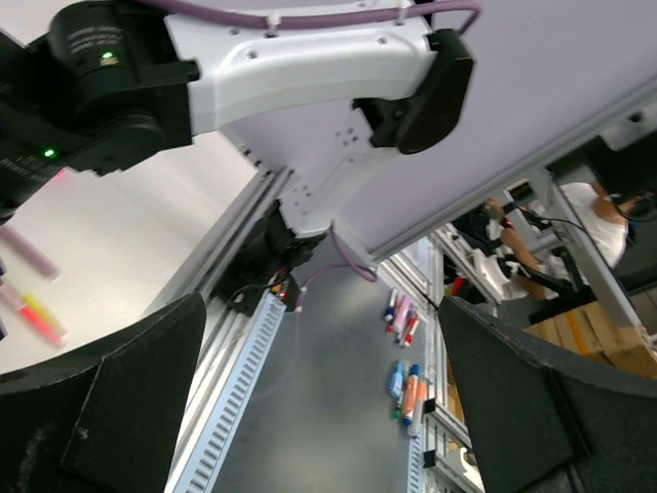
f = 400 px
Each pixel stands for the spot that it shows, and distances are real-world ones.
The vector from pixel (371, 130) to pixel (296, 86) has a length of thirteen centimetres.
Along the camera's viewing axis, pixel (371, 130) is thirty-nine centimetres out.
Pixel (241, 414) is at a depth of fifty centimetres.
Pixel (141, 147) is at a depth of twenty-three centimetres.
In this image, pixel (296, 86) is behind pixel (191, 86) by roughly five centimetres.
